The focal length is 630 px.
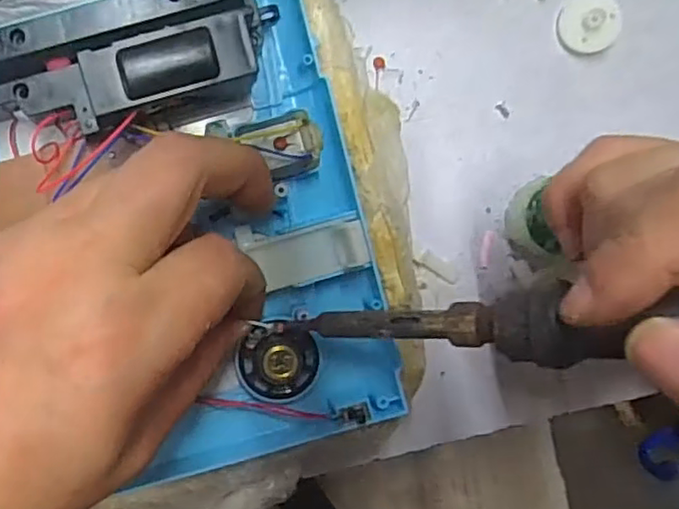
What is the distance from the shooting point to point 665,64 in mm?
293

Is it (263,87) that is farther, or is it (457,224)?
(457,224)

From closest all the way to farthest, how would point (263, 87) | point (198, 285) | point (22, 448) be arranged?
point (22, 448), point (198, 285), point (263, 87)

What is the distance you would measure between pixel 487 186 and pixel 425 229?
0.104 feet

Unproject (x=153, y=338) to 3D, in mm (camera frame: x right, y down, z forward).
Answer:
(-46, 21, 150)

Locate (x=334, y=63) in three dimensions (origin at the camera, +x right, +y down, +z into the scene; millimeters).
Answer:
(-4, -65, 222)

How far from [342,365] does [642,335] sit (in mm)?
103

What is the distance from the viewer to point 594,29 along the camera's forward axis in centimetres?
27.8

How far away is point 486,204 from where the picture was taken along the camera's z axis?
0.280 m

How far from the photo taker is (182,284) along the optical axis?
0.160m

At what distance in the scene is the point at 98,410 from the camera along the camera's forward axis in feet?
0.471

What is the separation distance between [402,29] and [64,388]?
19.5 centimetres

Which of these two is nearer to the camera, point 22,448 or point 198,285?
point 22,448

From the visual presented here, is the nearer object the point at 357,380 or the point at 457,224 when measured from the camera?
the point at 357,380

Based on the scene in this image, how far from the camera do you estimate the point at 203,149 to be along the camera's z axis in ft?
0.554

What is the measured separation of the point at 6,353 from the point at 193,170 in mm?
67

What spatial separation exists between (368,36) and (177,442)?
0.573ft

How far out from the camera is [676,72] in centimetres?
29.3

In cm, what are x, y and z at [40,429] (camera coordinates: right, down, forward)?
(-7.2, 4.2, 14.0)

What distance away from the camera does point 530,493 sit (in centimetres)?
37.7

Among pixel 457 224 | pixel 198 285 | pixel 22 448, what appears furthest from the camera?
pixel 457 224

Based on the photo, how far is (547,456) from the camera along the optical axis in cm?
38.3

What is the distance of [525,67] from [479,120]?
28 millimetres
